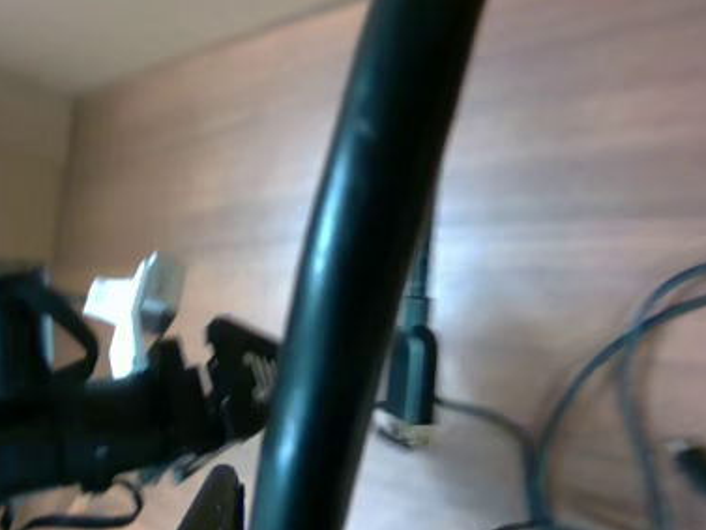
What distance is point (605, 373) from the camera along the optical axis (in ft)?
1.487

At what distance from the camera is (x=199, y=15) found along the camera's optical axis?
664 mm

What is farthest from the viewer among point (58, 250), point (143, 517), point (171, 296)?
point (58, 250)

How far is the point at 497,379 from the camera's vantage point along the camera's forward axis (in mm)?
495

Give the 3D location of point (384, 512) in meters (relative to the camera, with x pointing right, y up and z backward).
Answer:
(0.026, -0.214, -0.533)

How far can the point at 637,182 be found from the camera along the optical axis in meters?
0.458

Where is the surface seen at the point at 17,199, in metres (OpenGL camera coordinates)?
(-0.504, 0.100, -0.850)

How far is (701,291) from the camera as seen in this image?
1.408 ft

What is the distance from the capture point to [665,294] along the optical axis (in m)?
0.440

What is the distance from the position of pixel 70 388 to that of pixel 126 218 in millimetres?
547

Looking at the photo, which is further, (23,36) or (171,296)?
(23,36)

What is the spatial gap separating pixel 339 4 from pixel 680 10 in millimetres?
309

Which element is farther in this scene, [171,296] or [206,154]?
[206,154]

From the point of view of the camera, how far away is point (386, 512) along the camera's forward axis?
1.744 ft

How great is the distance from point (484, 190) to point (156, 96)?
1.613 feet

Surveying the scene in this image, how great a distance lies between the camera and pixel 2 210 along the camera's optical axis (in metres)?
0.831

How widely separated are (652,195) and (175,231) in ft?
1.681

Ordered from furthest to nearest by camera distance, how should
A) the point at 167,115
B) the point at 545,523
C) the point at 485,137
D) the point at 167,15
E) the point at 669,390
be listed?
the point at 167,115, the point at 167,15, the point at 485,137, the point at 545,523, the point at 669,390

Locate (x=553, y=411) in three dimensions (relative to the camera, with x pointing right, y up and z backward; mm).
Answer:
(143, -107, -469)

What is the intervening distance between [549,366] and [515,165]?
0.519 ft

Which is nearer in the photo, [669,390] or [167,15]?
[669,390]

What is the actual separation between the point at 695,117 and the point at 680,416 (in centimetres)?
19.9

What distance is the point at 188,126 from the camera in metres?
0.748
